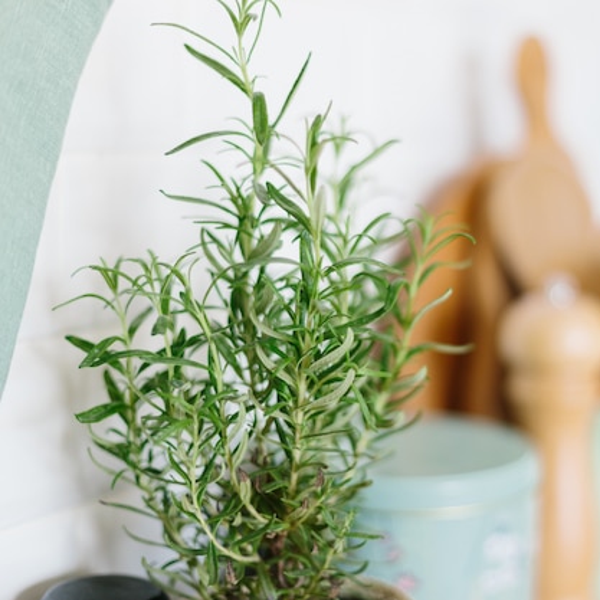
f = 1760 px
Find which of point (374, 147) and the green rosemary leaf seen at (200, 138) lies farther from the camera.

point (374, 147)

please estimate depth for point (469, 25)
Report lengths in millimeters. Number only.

1057

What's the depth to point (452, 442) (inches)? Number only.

35.5

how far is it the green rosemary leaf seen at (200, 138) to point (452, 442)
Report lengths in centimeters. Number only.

26.0

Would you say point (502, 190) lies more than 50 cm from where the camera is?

yes

